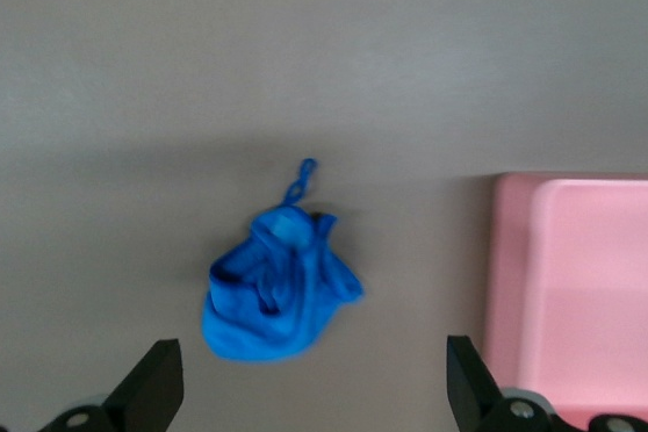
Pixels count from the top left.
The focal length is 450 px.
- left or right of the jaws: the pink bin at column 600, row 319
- Right
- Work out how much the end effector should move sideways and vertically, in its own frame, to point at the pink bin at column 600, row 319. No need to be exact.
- Right by 9 in, then down by 3 in
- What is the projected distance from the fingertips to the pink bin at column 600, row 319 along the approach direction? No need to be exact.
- 8 in
